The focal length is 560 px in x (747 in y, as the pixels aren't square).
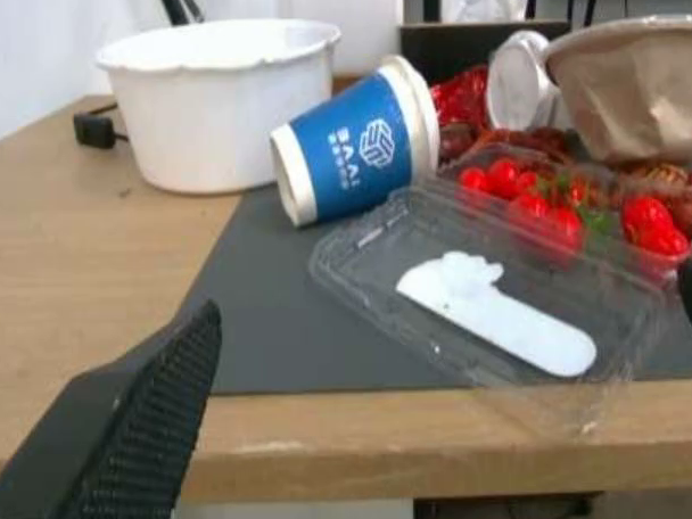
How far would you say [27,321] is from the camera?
1.120 feet

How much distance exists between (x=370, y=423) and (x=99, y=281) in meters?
0.220

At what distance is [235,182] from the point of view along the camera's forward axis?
1.580 ft

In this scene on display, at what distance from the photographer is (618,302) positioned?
11.07 inches

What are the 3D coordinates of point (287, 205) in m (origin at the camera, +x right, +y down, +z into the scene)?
(-0.042, -0.030, 0.421)

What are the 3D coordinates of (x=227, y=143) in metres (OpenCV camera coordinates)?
(-0.095, -0.071, 0.464)

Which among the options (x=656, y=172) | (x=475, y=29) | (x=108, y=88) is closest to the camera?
(x=656, y=172)

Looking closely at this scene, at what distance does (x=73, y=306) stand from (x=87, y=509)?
0.308m

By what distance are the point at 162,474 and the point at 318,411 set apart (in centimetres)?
16.4

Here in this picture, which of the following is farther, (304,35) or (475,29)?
(475,29)

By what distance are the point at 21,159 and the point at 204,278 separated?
36.1 centimetres

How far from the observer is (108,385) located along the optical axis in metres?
0.089

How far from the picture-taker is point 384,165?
408 millimetres

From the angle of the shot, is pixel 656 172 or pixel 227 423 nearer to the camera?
pixel 227 423

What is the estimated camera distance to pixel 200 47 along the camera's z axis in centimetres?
61.2

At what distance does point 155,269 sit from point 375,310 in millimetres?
163

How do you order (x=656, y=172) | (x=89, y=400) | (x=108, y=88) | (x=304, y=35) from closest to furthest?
(x=89, y=400)
(x=656, y=172)
(x=304, y=35)
(x=108, y=88)

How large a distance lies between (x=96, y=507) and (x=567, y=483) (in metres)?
0.205

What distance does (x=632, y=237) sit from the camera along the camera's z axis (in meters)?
0.323

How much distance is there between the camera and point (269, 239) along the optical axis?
0.408 metres

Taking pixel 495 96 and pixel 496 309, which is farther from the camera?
pixel 495 96

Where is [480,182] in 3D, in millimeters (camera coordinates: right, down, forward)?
(103, -43, 409)

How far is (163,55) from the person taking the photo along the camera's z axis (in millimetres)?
584
